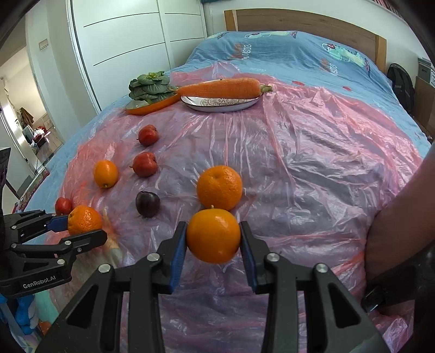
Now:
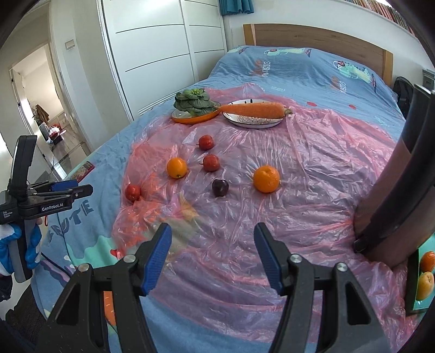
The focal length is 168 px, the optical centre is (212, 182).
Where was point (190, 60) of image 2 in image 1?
[166, 49]
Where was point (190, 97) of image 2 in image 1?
[143, 82]
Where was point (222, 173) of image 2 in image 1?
[157, 180]
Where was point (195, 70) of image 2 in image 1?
[172, 60]
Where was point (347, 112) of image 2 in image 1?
[341, 93]
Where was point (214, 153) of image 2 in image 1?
[155, 149]
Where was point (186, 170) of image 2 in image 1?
[117, 176]
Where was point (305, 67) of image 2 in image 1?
[291, 48]
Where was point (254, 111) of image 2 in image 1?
[219, 90]
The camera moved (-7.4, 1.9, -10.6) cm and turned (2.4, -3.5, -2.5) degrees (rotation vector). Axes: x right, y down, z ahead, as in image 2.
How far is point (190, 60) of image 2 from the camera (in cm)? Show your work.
Match in image 1: (166, 49)
Lens distortion: too large to triangulate
Depth by eye ≈ 115.0 cm
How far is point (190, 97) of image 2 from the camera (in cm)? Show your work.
Match in image 1: (143, 82)
Lens distortion: too large to triangulate
Depth by eye ≈ 47.5 cm
